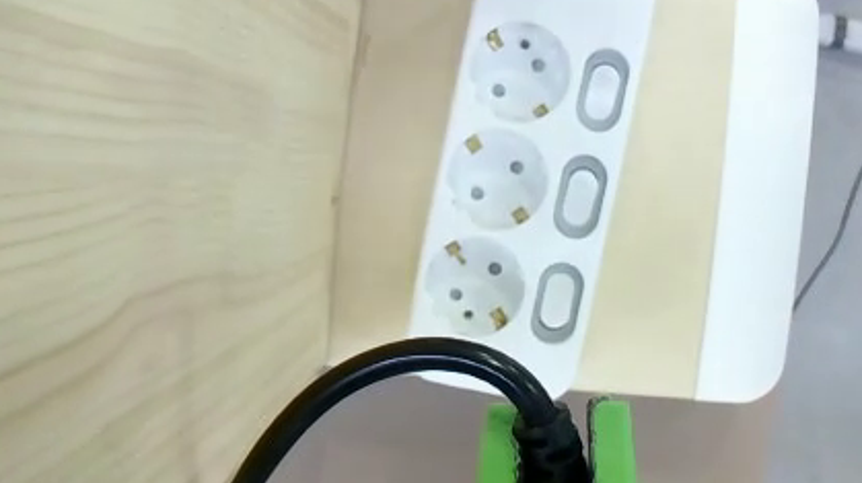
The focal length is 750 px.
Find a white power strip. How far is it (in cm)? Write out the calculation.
Location: (552, 58)
Edges: (444, 143), (617, 180)
Size in pixels = √((617 - 444)² + (180 - 143)²) = 177 px
Real size ≈ 6.8 cm
Distance from the camera = focal length · real size / size in pixels = 750 · 6.8 / 177 = 28.8 cm
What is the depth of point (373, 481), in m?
0.386
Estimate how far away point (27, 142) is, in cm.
9.4
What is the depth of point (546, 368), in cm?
29.1
